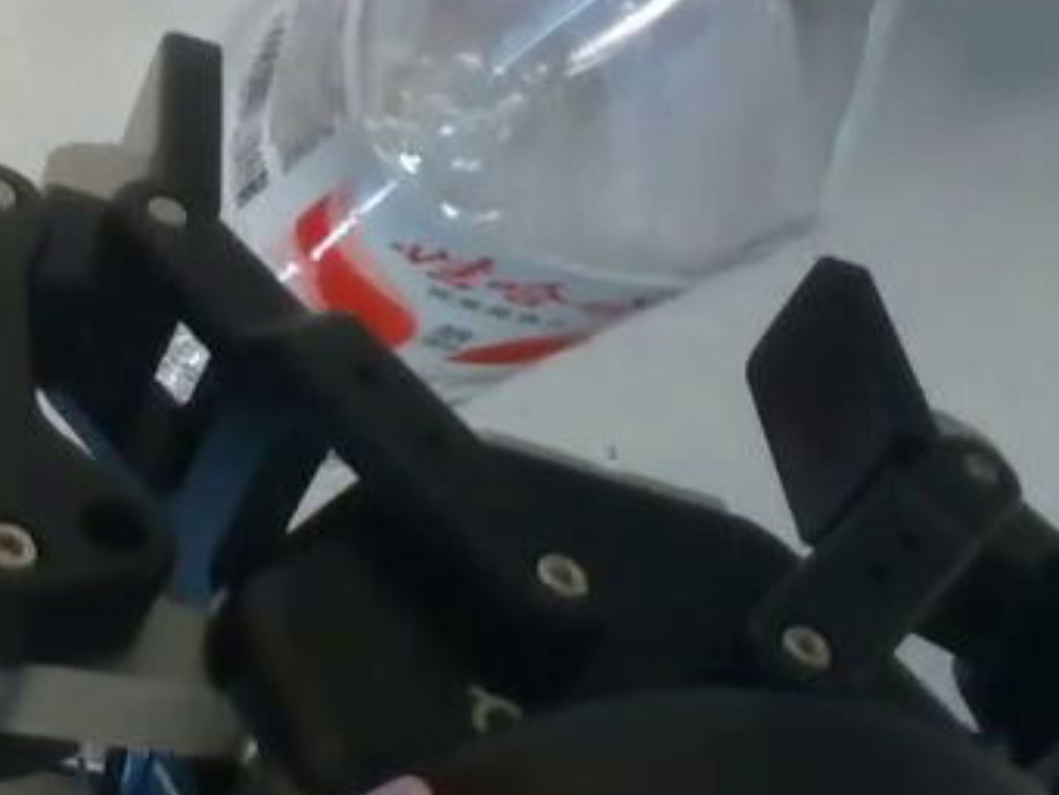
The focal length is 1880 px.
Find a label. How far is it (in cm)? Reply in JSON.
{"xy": [346, 231], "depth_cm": 24.6}
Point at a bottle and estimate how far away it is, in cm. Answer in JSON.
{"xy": [554, 85], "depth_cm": 21.6}
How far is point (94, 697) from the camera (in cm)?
14.4
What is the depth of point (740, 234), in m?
0.234
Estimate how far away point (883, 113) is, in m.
0.312
